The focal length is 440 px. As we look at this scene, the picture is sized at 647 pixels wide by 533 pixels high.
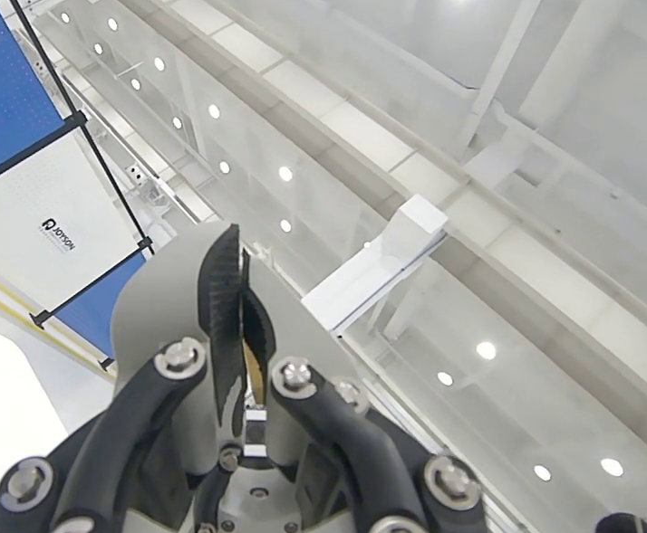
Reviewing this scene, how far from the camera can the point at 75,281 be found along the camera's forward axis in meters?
3.225

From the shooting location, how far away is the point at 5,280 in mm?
2699

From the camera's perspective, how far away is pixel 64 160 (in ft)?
7.982

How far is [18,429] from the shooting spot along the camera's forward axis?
48.1 cm

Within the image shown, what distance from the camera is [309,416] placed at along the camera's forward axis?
8.5cm

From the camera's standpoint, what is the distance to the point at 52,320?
10.984 feet

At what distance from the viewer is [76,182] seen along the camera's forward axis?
2603mm

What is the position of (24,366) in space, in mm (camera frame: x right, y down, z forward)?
(-477, 162, 627)

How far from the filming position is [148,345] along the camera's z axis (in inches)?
3.84

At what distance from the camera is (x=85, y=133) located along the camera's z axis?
2.418 metres
